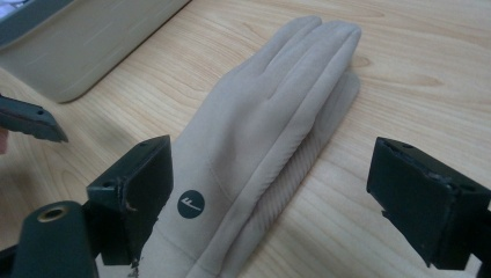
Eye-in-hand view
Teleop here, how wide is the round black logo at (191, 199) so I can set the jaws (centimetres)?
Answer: Somewhere near 1.4 centimeters.
